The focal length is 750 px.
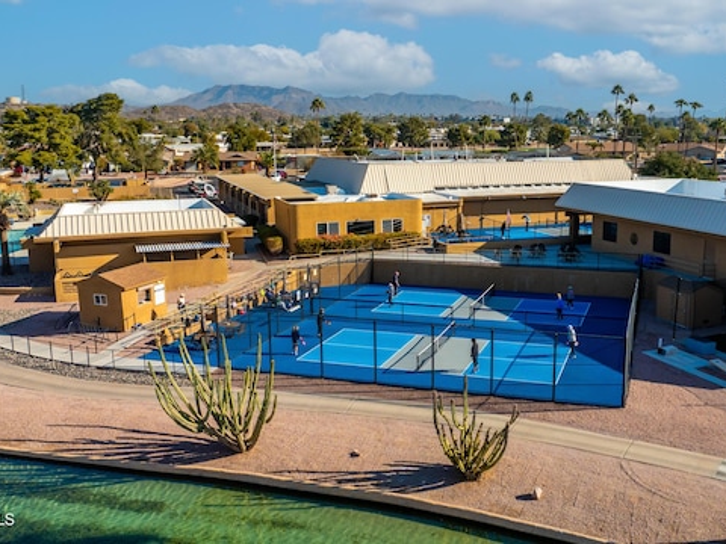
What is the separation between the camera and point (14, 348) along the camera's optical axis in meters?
31.9

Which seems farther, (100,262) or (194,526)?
(100,262)

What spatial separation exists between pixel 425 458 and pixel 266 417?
16.9 ft

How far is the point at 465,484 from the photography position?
18.6m

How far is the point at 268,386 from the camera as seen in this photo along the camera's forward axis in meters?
21.1

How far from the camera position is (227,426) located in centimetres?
2077

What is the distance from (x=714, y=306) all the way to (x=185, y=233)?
2696cm

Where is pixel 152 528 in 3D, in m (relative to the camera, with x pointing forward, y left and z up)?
(18.35, 5.08, -6.18)

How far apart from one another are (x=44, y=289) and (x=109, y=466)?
22227 millimetres

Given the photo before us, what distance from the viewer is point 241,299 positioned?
37.8 m

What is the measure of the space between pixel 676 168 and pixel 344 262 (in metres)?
39.6

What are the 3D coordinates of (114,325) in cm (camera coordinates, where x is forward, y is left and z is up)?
(3345, 1088, -235)

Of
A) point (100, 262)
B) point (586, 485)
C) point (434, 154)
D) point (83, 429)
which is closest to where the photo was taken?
point (586, 485)

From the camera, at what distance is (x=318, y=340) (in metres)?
33.2

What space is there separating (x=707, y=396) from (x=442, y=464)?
10239 mm

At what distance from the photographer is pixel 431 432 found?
2176 centimetres

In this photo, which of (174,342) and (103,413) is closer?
(103,413)

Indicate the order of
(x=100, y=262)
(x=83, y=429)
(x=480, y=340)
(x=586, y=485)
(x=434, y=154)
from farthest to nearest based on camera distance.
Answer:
1. (x=434, y=154)
2. (x=100, y=262)
3. (x=480, y=340)
4. (x=83, y=429)
5. (x=586, y=485)

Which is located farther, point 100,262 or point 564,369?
point 100,262

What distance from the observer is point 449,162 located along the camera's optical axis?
5780 centimetres

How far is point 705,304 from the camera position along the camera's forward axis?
106 feet

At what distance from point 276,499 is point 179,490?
8.92ft

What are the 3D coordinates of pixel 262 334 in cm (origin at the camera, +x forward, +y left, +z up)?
(3389, 450, -282)
